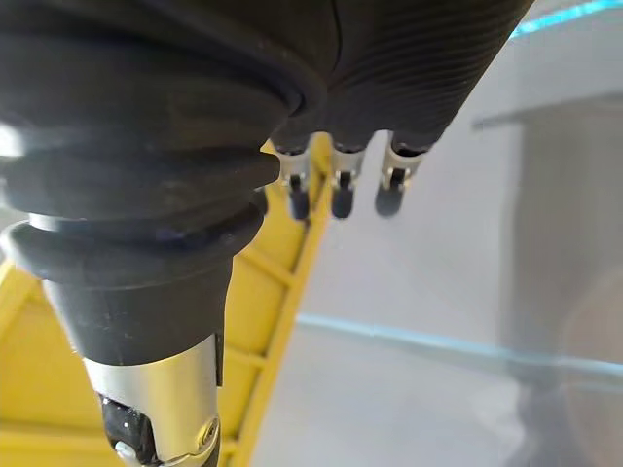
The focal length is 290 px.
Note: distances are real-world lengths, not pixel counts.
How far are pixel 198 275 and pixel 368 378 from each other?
0.866 meters

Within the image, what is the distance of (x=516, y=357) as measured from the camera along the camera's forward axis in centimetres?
68.2

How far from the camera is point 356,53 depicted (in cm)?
6.2

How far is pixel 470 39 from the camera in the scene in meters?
0.062

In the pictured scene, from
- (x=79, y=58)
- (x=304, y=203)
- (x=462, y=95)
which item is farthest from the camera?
(x=304, y=203)

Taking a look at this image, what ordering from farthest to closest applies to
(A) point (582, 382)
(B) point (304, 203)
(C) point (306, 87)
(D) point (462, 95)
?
(A) point (582, 382), (B) point (304, 203), (D) point (462, 95), (C) point (306, 87)

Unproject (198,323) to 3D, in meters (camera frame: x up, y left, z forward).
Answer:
(-0.021, 0.028, 0.077)

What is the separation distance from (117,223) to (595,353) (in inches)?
35.31

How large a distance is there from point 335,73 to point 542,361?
847mm

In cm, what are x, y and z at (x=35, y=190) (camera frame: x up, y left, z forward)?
(0.8, 4.0, 4.4)

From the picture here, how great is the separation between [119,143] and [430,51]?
65 millimetres

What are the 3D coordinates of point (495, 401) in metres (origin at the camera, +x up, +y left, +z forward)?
(-0.354, -0.437, 0.665)

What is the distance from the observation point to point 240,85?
54 mm

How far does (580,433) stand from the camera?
0.575 meters

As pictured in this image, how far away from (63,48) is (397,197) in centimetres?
15.2

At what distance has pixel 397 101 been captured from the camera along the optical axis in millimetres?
80

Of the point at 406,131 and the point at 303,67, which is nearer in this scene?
the point at 303,67

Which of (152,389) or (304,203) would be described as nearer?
(152,389)

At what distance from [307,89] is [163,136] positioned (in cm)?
3.1

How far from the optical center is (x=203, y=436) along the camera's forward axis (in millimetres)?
80

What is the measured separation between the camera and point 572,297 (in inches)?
26.67

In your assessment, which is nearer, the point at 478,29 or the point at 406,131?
the point at 478,29

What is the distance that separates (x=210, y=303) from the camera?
0.249 feet
